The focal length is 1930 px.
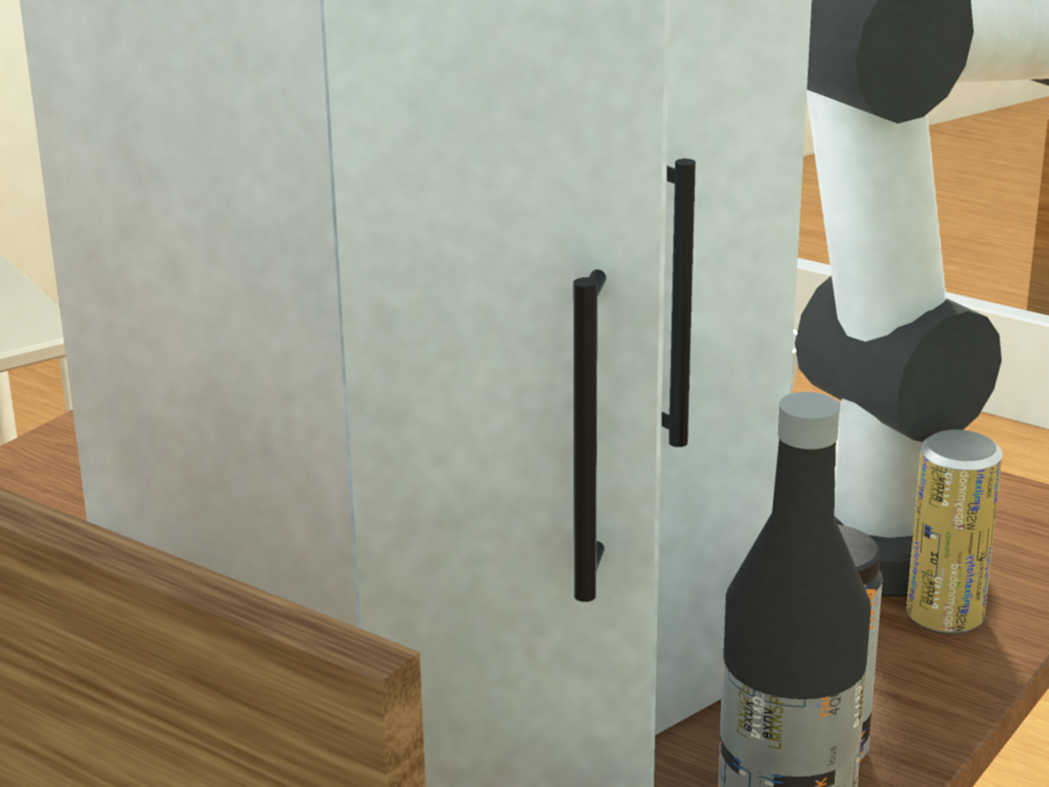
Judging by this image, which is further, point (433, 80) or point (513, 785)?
point (513, 785)

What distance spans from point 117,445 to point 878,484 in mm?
524

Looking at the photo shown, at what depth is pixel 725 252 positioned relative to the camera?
110.4cm

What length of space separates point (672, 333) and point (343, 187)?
229mm

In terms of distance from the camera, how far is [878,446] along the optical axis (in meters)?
1.34

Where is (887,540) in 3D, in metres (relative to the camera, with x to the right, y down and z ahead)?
(0.256, 0.104, 1.363)

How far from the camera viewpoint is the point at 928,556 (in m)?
1.30

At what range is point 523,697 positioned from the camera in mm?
1015

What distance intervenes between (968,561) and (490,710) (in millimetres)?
415

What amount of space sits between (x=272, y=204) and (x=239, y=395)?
0.438ft

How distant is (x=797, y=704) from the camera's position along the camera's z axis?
998mm

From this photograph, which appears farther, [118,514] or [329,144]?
[118,514]

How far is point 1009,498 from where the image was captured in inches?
58.48

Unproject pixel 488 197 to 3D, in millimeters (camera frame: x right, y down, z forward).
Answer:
(-17, -91, 895)

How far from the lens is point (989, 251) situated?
14.045ft

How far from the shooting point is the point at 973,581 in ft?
4.26

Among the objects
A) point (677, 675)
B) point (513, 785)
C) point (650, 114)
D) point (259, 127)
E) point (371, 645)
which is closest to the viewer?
point (371, 645)

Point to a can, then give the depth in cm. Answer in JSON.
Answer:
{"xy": [954, 531], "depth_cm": 127.9}
